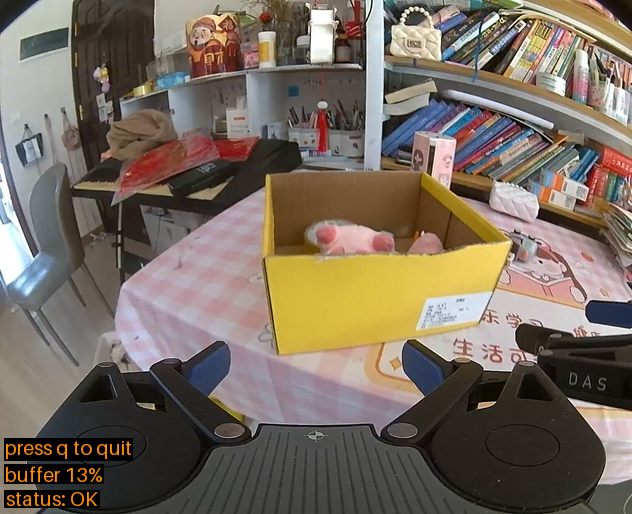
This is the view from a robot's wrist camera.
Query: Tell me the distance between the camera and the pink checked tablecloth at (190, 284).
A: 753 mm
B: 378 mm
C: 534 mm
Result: B
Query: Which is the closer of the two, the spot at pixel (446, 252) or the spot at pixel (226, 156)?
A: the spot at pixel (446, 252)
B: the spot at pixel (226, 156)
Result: A
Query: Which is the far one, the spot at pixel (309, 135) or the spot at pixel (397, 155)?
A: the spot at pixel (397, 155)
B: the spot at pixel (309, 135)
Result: B
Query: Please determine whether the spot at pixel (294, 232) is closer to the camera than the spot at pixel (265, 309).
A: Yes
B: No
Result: B
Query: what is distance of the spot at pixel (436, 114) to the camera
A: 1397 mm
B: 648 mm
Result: B
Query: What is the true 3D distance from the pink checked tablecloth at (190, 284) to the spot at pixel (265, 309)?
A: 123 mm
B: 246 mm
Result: A
